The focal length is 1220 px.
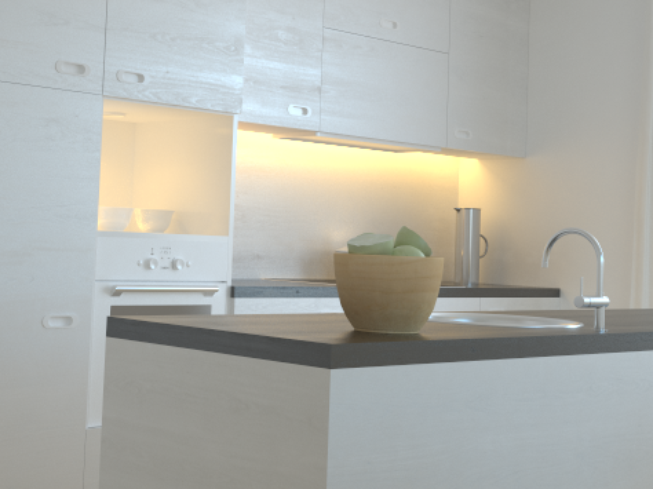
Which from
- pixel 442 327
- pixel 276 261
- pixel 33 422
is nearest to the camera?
pixel 442 327

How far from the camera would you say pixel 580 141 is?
5.62 m

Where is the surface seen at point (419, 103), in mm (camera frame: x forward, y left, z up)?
(5247, -398, 604)

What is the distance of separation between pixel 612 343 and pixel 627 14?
3.24 meters

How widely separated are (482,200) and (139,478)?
392 centimetres

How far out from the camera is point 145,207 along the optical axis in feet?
15.0

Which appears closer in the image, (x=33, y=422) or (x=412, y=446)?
(x=412, y=446)

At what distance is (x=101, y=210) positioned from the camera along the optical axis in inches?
164

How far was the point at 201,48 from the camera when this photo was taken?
409cm

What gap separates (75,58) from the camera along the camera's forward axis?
372 centimetres

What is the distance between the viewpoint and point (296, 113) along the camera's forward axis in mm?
4729

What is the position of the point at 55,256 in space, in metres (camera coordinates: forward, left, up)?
(3.69, 0.83, -0.04)

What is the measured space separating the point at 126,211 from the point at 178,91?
48 cm

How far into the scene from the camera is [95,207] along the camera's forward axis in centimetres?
379

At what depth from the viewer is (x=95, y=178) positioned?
3789 millimetres

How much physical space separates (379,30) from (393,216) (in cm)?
103

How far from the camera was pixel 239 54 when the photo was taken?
13.8 feet

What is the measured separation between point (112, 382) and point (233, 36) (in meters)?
2.09

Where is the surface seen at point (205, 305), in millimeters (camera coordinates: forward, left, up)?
(4166, 412, -206)

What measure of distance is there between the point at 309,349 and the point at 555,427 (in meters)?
0.66

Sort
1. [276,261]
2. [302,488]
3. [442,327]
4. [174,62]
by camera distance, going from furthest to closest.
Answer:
1. [276,261]
2. [174,62]
3. [442,327]
4. [302,488]

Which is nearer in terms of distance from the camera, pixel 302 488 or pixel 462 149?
pixel 302 488
